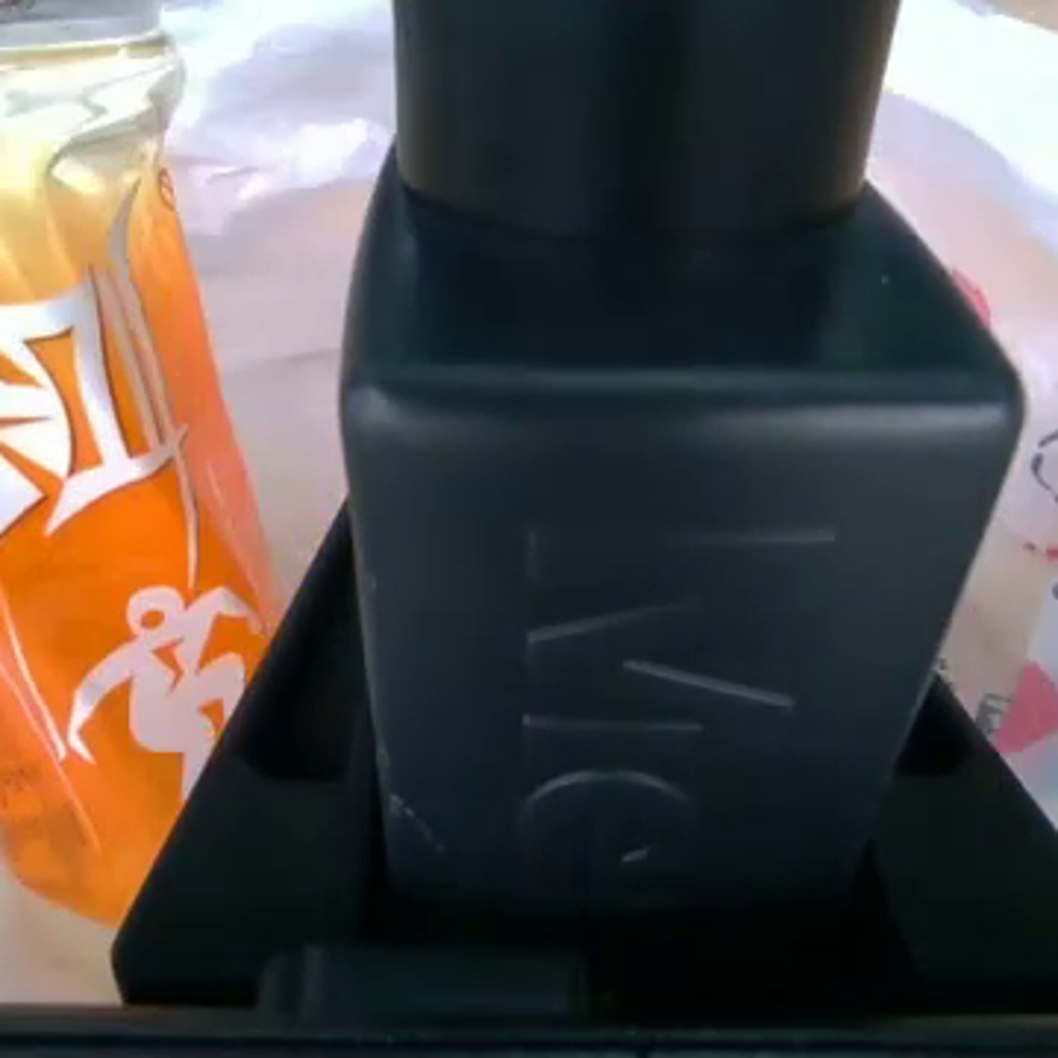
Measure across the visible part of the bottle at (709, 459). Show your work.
True span ≈ 3.5 cm
Endpoints: (348, 459), (1006, 459)
Span in the image = 1006 - 348 = 658 px
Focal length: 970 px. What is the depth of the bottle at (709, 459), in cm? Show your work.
Distance from the camera = focal length · true span / span in the image = 970 · 3.5 / 658 = 5.2 cm
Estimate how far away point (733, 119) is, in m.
0.054
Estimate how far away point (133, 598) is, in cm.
14.3
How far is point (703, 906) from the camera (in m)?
0.074
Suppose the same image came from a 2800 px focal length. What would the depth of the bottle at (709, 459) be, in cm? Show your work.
Distance from the camera = focal length · true span / span in the image = 2800 · 3.5 / 658 = 14.9 cm
